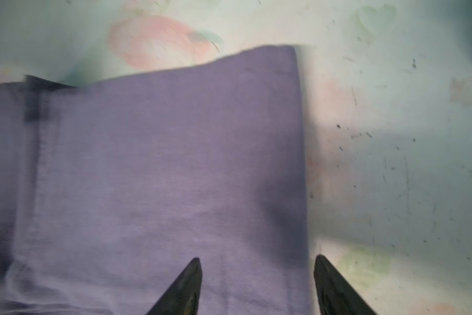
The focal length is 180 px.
Query: How far does the arm still need to advance before the fingertips are even with the cloth at (x=165, y=161)? [mm]
Result: 100
Query: Estimate the left/right move needed to align the gripper with the cloth at (x=165, y=161). [mm] Use signs: + is right.
Result: -89
